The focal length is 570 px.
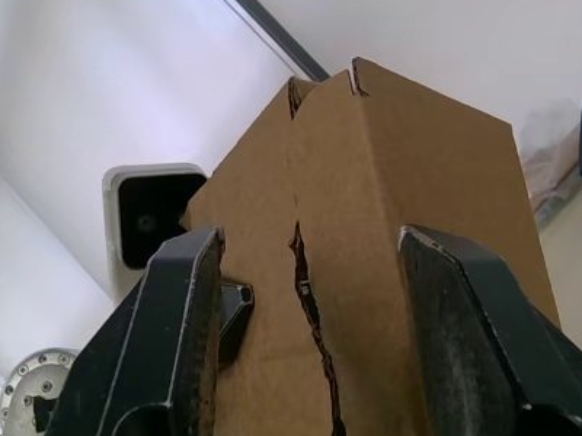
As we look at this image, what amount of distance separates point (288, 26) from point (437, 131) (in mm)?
928

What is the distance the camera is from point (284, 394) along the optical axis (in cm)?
11.6

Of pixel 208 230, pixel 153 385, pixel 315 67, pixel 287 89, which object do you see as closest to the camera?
pixel 153 385

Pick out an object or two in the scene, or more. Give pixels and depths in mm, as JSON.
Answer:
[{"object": "box", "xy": [395, 300], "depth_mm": 94}]

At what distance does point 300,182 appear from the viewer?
0.124 meters

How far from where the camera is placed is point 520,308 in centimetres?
6.9

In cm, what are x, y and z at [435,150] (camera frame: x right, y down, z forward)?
(3.0, -1.4, 11.9)

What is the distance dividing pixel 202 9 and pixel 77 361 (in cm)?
110.0

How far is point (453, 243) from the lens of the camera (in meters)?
0.084

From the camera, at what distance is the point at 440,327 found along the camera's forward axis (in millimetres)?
79

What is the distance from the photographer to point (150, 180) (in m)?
0.236

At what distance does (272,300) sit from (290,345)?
0.045 ft

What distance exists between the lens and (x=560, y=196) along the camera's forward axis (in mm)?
619

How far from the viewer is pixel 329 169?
11.5 cm

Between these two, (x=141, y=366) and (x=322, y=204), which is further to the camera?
(x=322, y=204)

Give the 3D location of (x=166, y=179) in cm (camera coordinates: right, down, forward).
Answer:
(-5.3, -1.7, 23.8)

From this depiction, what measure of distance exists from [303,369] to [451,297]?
45 mm

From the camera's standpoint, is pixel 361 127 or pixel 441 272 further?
pixel 361 127
